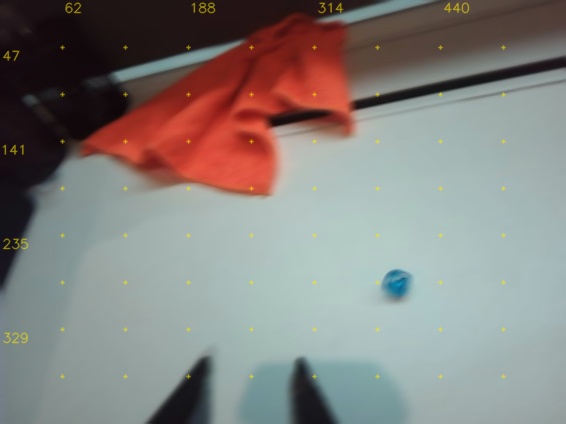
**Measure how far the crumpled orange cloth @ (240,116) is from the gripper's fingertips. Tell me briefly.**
roughly 287 mm

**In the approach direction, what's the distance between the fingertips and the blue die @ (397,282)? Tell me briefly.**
Looks like 118 mm.

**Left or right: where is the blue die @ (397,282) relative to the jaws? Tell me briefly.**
Right, no doubt.

